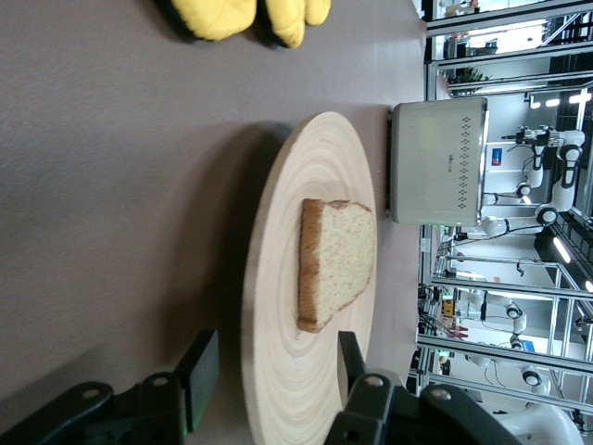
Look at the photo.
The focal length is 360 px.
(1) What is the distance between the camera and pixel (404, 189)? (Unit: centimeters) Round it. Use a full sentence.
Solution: Relative to the camera, pixel (404, 189) sits at a depth of 72 cm.
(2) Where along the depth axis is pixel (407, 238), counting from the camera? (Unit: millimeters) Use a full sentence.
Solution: The camera sees pixel (407, 238) at a depth of 1078 mm.
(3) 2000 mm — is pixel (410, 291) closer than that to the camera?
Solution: Yes
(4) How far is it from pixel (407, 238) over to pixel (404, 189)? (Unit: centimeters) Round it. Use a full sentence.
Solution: The actual distance between pixel (407, 238) and pixel (404, 189) is close to 39 cm.
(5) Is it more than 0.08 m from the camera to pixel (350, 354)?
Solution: Yes
